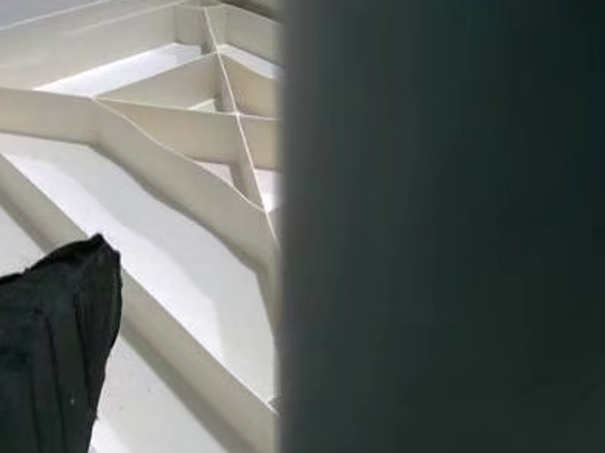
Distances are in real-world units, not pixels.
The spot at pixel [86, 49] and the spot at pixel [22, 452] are 0.409m apart.
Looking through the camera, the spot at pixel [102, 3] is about 0.454m away.
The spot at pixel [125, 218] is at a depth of 0.260m.
